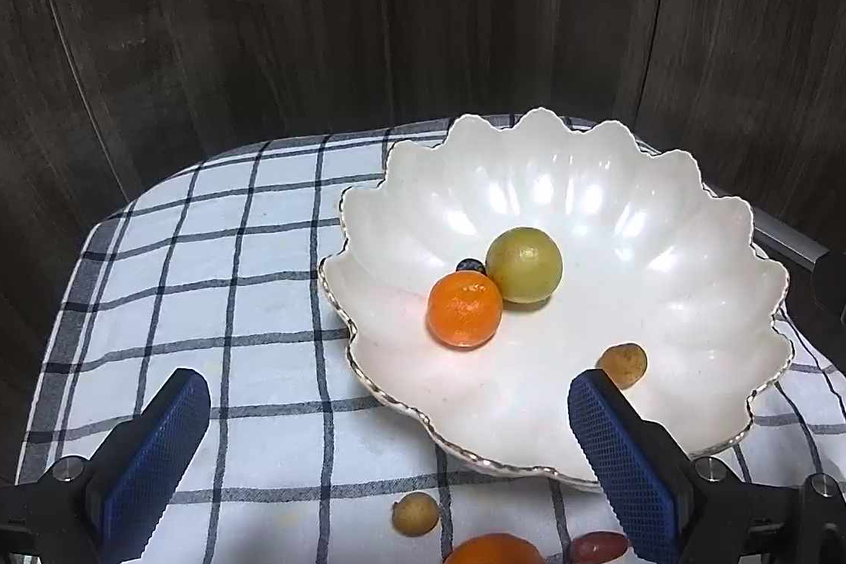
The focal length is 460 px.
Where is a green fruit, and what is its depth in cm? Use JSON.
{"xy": [521, 260], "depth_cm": 26.4}
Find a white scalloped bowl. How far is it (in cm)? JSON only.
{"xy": [664, 266], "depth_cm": 29.5}
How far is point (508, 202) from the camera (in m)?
0.347
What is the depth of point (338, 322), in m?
0.302
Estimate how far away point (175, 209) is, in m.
0.392
